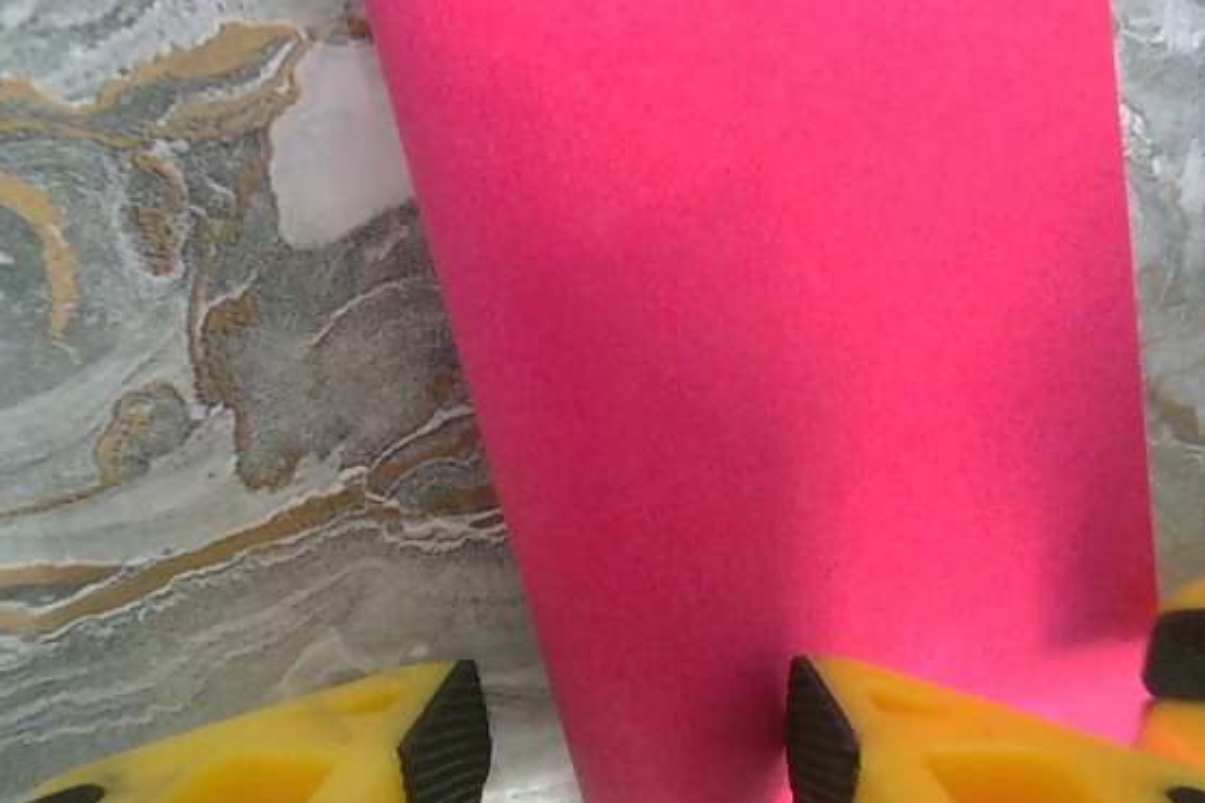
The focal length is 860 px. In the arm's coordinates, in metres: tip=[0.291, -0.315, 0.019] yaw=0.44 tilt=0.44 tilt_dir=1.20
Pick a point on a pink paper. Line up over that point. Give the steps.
Pink paper: at (760, 133)
Where the gripper would land: (629, 701)
Gap right in the picture ~ 0.014 m
Gap up in the picture ~ 0.061 m
Picture right, in the arm's axes = (cos(yaw), sin(yaw)) = (cos(0.44), sin(0.44)) = (0.905, 0.426)
Picture up, in the arm's axes = (-sin(yaw), cos(yaw)) = (-0.426, 0.905)
Move = gap right * picture right + gap up * picture up = 0.014 * (0.905, 0.426) + 0.061 * (-0.426, 0.905) = (-0.013, 0.061) m
Goal = tip + move = (0.291, -0.315) + (-0.013, 0.061) = (0.278, -0.254) m
Length of the move = sqrt((-0.013)**2 + 0.061**2) = 0.062 m
Lined up already (within 0.02 m)? 0.062 >= 0.02, so no
